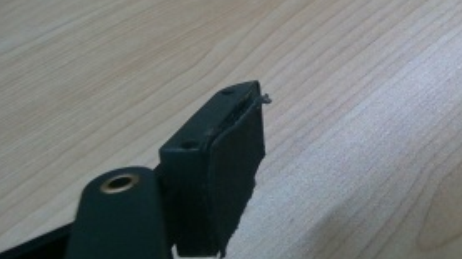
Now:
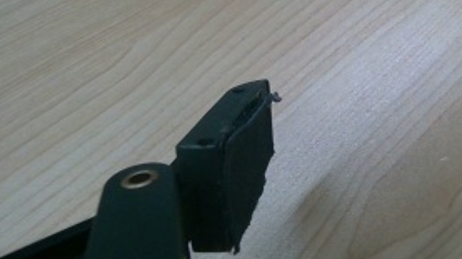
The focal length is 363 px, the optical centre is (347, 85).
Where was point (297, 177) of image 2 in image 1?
[367, 171]
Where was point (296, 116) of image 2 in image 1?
[364, 115]
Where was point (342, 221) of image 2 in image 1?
[410, 213]
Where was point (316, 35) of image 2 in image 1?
[381, 42]
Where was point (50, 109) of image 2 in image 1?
[143, 100]
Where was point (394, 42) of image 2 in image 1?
[456, 50]
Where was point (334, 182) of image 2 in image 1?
[402, 177]
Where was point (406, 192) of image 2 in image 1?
out of view
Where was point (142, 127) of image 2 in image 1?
hidden
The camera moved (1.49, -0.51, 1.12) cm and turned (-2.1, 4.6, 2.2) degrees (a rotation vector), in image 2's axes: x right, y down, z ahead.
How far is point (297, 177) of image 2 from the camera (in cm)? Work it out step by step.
Same point in image 1: (367, 171)
Lens distortion: small
With the camera's turn undone = (367, 171) rotated by (2.1, -4.6, -2.2) degrees = (341, 157)
Parallax in x = 341 - 297 = 44 px
Pixels from centre = 341 - 347 = -6 px
Depth = (focal length * move right - pixels from centre * move ahead) / parallax = (363 * 1.49 - (-6) * 1.12) / 44 = (540.87 - (-6.72)) / 44 = 547.59 / 44 = 12.4 cm
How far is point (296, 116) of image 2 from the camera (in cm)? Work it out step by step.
Same point in image 1: (364, 115)
Lens distortion: small
With the camera's turn undone = (364, 115) rotated by (2.1, -4.6, -2.2) degrees = (336, 102)
Parallax in x = 336 - 296 = 40 px
Pixels from centre = 336 - 347 = -11 px
Depth = (focal length * move right - pixels from centre * move ahead) / parallax = (363 * 1.49 - (-11) * 1.12) / 40 = (540.87 - (-12.32)) / 40 = 553.19 / 40 = 13.8 cm
